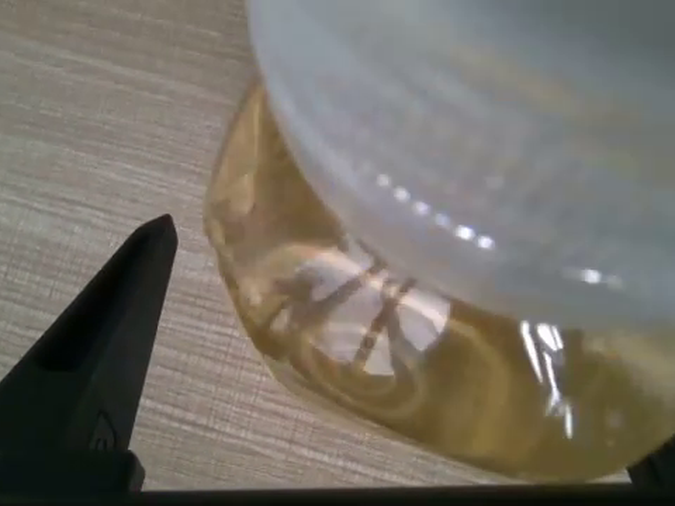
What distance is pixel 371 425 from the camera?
17.4cm

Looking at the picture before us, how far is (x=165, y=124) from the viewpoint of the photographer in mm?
210

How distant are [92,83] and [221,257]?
114mm

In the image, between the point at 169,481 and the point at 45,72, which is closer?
the point at 169,481

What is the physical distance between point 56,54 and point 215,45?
0.267 feet

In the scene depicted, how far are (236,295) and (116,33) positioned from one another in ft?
0.494

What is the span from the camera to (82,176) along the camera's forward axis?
205mm

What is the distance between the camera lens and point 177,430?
0.178m

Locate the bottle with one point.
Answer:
[429, 367]

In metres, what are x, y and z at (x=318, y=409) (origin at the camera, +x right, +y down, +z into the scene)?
(-0.008, 0.061, 0.178)

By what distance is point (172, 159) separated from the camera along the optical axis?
20.6 cm

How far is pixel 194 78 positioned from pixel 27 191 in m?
0.094

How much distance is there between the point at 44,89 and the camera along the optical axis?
216 mm

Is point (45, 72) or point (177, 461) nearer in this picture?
point (177, 461)

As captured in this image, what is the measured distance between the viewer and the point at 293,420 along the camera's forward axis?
0.179 meters

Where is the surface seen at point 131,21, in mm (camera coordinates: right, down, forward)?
(-104, -117, 225)

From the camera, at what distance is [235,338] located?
7.32 inches

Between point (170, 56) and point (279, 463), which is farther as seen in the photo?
point (170, 56)
